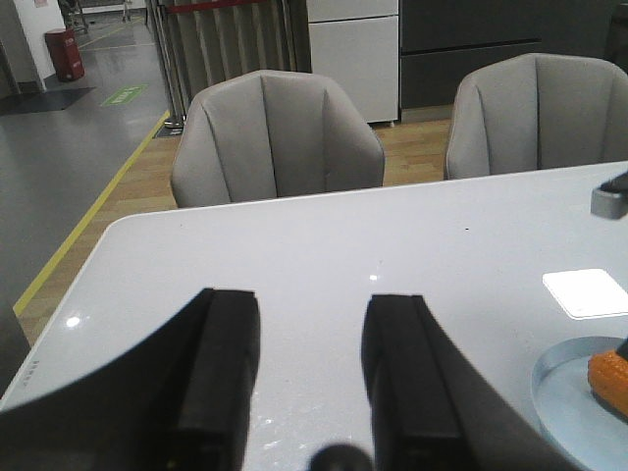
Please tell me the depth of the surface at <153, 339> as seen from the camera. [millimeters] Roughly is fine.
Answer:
91 millimeters.
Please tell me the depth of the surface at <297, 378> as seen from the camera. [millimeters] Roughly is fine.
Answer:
538 millimeters.
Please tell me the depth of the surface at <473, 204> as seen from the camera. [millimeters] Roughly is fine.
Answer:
841 millimeters.
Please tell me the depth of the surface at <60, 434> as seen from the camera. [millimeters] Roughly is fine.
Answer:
62 millimeters.
